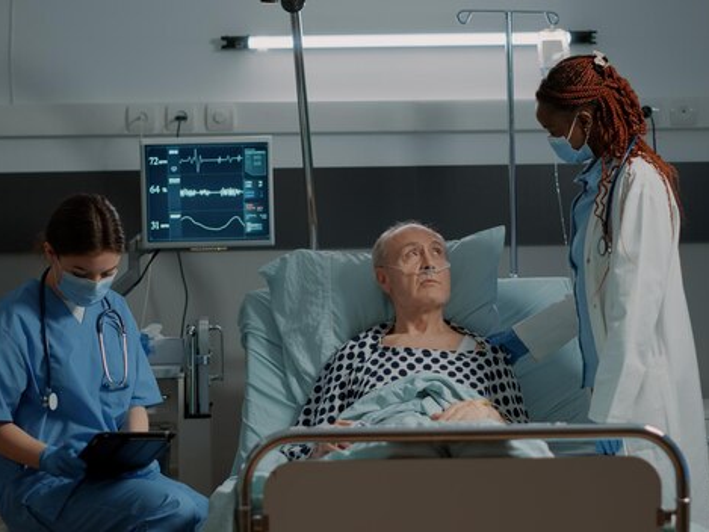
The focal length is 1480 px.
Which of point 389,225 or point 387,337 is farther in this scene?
point 389,225

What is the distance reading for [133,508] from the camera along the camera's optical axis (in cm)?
331

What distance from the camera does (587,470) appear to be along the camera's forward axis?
2512mm

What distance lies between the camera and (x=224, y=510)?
10.2 ft

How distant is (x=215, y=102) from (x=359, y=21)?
56 centimetres

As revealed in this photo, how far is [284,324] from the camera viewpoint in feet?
13.0

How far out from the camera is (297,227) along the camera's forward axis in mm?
5033

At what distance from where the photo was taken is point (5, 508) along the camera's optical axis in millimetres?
3413

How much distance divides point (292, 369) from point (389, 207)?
1272mm

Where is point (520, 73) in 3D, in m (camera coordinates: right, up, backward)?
(0.57, 0.66, -5.01)

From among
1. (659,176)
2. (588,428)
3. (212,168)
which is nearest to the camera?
(588,428)

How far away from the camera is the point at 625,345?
10.2 feet

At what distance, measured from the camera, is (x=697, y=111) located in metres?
5.03

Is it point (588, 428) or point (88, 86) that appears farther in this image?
point (88, 86)

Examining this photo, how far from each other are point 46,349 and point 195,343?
0.88 meters

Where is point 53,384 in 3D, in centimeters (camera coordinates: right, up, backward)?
(-70, -28, -346)

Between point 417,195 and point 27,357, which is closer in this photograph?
point 27,357

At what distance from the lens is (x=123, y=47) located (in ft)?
16.3

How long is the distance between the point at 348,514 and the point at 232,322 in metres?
2.59

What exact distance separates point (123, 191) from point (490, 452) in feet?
8.37

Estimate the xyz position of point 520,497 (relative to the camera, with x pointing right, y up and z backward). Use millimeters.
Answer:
(284, -397, -2523)

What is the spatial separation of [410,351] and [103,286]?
0.79 metres

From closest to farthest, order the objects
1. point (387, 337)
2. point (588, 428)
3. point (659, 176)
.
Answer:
1. point (588, 428)
2. point (659, 176)
3. point (387, 337)
